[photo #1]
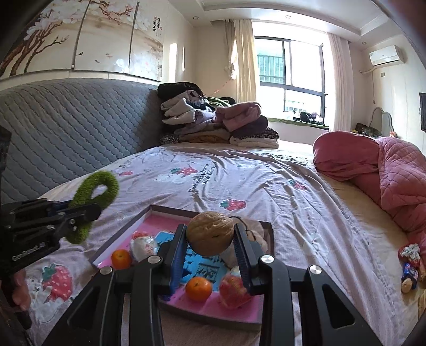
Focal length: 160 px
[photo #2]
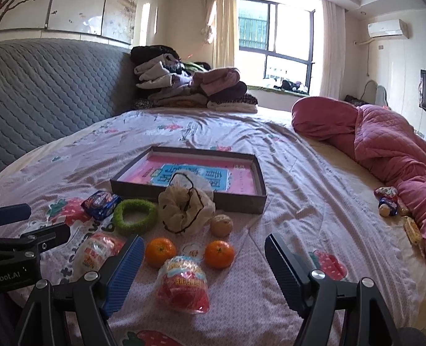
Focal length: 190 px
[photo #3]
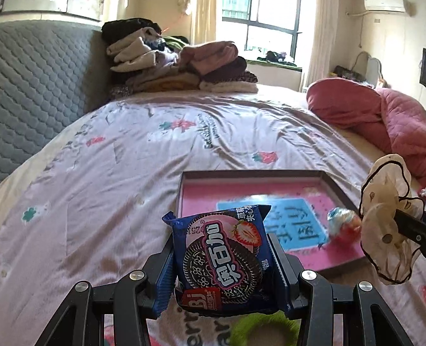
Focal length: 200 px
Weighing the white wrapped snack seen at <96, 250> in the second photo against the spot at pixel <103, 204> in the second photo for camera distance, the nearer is the white wrapped snack seen at <96, 250> in the second photo.
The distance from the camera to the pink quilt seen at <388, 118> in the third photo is 57.8 cm.
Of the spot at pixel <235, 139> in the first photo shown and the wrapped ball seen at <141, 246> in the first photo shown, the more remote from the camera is the spot at pixel <235, 139> in the first photo shown.
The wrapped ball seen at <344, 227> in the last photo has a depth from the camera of 22.4 cm.
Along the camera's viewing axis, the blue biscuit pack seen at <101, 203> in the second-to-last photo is 27.9 cm out.
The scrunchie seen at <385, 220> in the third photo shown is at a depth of 9.9 cm.
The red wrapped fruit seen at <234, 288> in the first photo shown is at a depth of 17.7 cm.
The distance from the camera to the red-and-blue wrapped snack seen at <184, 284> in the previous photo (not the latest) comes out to 15.3 cm.
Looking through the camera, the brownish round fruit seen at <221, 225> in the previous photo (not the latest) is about 26.4 cm away.
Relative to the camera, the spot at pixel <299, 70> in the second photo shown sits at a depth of 306.4 cm.
